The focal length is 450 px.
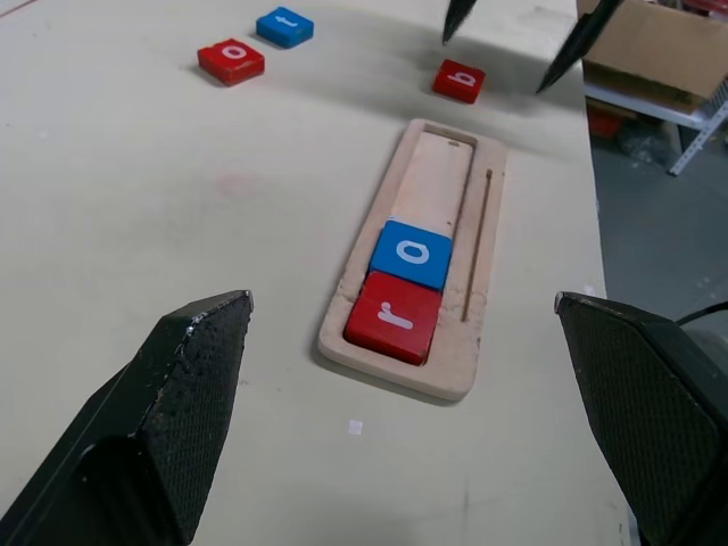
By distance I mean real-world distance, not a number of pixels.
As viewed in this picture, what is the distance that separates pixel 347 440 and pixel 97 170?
0.17 m

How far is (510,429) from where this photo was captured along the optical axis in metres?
0.16

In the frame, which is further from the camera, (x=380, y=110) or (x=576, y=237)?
(x=380, y=110)

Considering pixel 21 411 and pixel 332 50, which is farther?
pixel 332 50

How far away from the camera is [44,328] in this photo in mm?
162

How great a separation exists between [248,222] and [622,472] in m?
0.17

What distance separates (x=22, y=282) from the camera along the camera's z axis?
0.17 meters

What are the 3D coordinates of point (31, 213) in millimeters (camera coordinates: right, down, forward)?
(-143, -26, 193)

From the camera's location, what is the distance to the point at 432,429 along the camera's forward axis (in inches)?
6.26

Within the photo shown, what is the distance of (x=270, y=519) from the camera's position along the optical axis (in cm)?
13.4

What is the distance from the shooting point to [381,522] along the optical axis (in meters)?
0.14

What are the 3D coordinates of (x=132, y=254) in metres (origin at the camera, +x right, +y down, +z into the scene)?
(-0.095, -0.008, 0.187)

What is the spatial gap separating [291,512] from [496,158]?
0.705 feet

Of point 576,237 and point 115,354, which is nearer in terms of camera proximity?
point 115,354

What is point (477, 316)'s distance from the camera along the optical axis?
0.19 meters

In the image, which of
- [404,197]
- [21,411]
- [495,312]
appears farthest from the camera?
[404,197]

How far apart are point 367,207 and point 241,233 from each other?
0.06 meters

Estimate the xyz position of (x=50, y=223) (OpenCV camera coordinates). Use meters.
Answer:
(-0.133, -0.022, 0.191)

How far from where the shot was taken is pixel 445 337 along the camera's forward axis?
0.582 ft

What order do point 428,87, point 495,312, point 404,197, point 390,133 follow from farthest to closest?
point 428,87, point 390,133, point 404,197, point 495,312

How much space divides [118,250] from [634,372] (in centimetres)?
18.6

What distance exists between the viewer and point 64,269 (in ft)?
0.58

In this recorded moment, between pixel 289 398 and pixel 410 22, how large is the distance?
344mm
